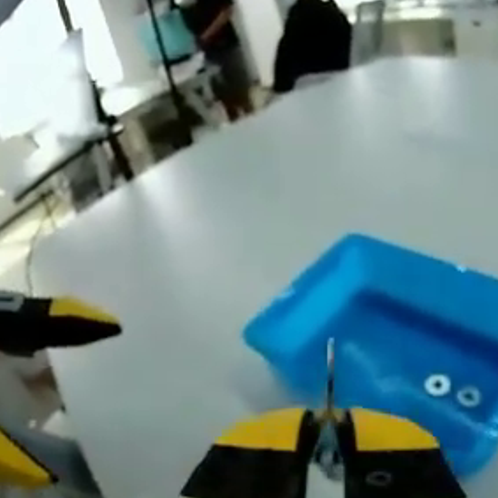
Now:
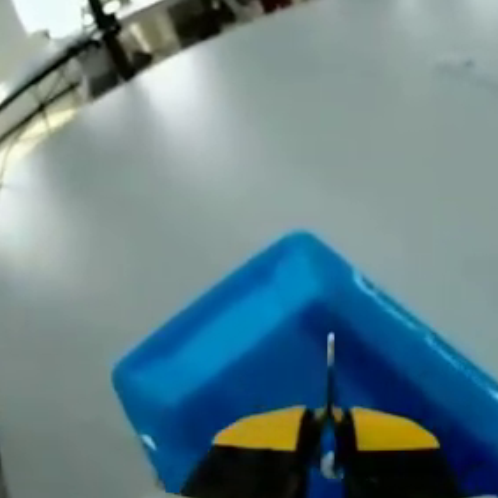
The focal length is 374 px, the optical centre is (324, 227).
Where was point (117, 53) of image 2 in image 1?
[118, 153]
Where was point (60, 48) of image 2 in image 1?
[73, 143]
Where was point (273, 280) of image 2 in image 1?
[338, 266]
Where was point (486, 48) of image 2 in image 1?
[439, 117]
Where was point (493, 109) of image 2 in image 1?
[452, 159]
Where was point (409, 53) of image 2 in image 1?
[380, 130]
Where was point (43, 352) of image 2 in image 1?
[127, 373]
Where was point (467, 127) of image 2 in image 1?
[435, 173]
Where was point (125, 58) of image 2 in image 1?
[125, 157]
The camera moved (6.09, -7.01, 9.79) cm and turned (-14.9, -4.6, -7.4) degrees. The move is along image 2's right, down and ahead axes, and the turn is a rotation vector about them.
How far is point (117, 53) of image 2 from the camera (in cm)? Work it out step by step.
In image 1: (118, 153)
Lens distortion: too large to triangulate
Depth by eye ≈ 72.7 cm
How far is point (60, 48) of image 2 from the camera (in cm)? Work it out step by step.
In image 1: (73, 143)
Lens distortion: too large to triangulate
Depth by eye ≈ 57.1 cm
